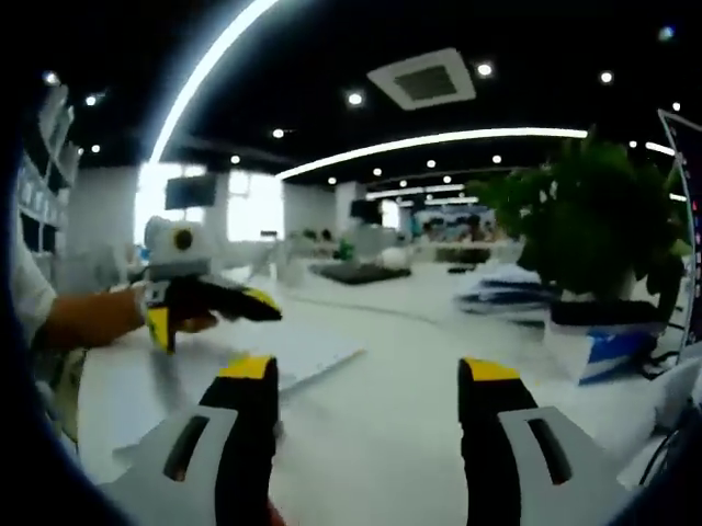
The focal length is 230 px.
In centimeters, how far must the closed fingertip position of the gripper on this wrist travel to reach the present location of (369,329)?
20.9

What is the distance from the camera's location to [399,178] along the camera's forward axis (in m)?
5.23

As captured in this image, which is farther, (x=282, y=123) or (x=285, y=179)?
(x=285, y=179)

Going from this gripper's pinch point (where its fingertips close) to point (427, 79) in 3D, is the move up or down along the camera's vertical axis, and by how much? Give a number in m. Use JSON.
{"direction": "up", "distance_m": 1.937}

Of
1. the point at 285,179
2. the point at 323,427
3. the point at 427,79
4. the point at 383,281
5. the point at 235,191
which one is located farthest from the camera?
the point at 285,179

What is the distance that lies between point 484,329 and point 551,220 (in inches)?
6.98

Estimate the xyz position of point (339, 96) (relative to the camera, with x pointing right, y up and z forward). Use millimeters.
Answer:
(-327, 2152, 2610)

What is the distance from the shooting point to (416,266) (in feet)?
3.19

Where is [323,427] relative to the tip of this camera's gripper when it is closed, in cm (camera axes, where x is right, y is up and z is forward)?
(-4.1, -7.0, 0.7)

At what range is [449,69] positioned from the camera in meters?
1.66

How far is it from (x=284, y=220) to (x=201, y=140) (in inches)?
106.27

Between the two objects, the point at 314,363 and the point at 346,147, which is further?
the point at 346,147

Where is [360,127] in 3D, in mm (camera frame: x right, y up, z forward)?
(-58, 2173, 3522)

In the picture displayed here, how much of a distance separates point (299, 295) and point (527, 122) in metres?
4.08

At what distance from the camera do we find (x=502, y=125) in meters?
2.82

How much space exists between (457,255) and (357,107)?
8.545 ft

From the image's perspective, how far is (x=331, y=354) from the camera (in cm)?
25.5

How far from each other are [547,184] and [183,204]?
2.47 meters

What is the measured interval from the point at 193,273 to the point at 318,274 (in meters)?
0.62

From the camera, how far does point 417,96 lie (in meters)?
2.25

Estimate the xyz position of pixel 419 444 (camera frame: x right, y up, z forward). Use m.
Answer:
(0.037, -0.125, 0.114)

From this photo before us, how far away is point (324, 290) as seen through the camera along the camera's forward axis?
1.935 feet

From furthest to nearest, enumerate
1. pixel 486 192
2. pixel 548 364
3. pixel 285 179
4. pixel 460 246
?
1. pixel 285 179
2. pixel 460 246
3. pixel 486 192
4. pixel 548 364

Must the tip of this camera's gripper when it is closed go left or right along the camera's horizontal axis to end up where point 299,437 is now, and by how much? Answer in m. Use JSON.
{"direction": "left", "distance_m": 0.056}

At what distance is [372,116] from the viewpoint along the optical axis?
3140 mm

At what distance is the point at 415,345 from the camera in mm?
269

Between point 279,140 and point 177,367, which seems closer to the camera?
point 177,367
